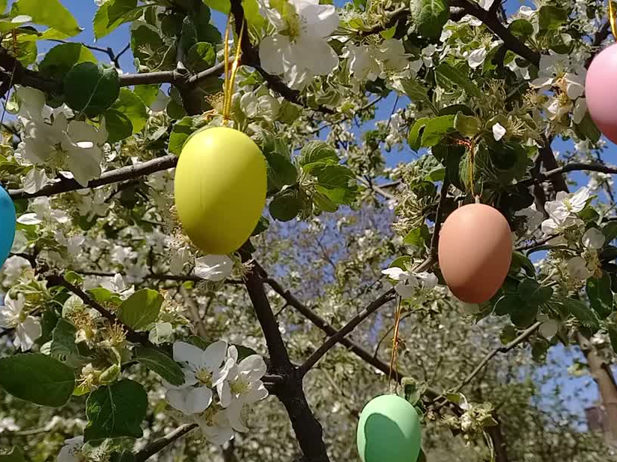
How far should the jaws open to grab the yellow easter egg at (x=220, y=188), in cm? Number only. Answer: 4.2
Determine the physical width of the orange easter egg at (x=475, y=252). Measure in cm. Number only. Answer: 4.1
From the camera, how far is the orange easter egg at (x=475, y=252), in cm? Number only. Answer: 42.7
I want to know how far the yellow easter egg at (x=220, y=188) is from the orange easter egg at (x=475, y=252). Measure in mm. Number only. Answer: 153
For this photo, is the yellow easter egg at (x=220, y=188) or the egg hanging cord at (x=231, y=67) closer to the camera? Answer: yellow easter egg
